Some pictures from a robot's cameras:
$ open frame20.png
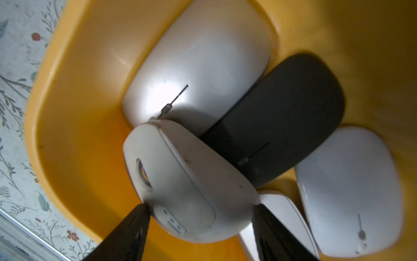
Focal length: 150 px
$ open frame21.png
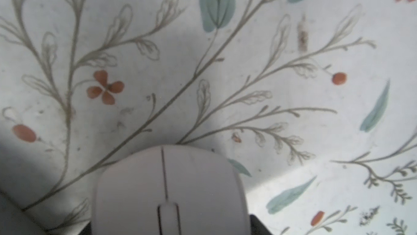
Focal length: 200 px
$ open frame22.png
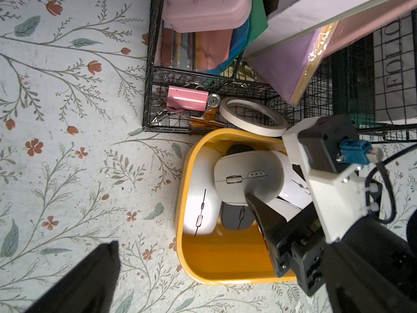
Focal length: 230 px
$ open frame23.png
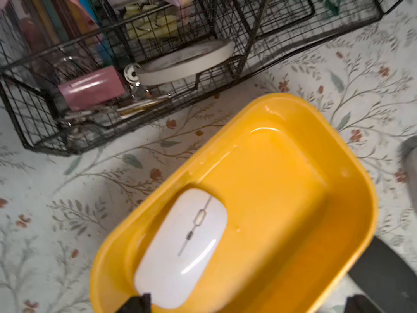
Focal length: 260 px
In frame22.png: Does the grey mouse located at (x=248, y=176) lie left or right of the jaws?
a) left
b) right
b) right
